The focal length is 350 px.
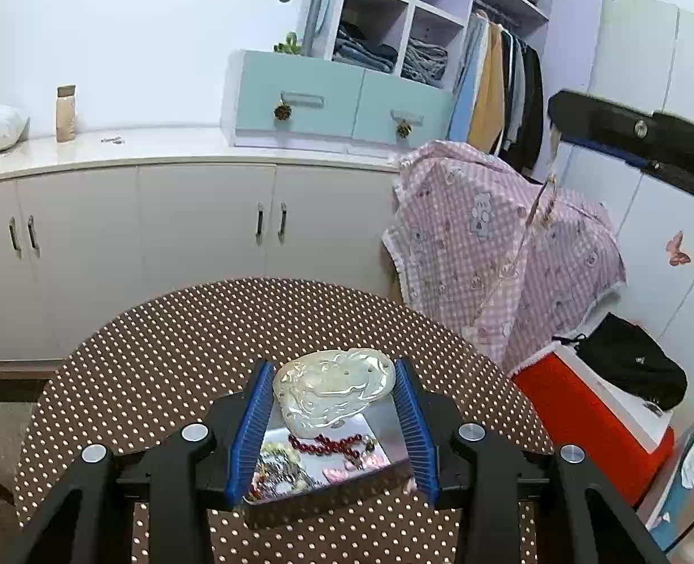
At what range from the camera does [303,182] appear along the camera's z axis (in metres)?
0.960

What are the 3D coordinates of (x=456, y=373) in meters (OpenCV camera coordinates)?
(0.139, 0.114, 0.414)

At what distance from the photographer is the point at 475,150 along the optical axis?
110.0 cm

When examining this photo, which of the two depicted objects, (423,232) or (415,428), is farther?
(423,232)

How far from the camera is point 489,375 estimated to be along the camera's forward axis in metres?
0.417

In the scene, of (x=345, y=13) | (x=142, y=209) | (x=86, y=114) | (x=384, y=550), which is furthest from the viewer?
(x=345, y=13)

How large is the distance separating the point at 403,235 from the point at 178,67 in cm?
102.2

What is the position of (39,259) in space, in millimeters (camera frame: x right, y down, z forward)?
(-871, -64, 701)

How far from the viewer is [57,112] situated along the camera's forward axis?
747 mm

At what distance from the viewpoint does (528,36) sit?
114.3 cm

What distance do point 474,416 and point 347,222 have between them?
2.699 feet

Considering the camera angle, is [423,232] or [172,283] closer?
[172,283]

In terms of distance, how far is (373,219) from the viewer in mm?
1127

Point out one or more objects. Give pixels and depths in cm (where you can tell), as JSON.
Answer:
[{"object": "brown polka-dot cloth", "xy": [151, 359], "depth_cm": 32.8}, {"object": "pale carved jade pendant", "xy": [332, 389], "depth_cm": 11.1}, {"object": "cord", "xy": [535, 205]}, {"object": "pink checked cloth", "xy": [495, 246], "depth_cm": 84.8}, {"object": "red box", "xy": [598, 428], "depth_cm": 87.1}, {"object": "metal box", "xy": [325, 482]}]

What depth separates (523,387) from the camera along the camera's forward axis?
1.155 m

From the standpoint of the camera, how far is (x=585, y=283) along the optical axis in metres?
0.982

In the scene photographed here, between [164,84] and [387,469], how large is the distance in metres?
1.340

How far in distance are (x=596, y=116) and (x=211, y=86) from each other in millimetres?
1325
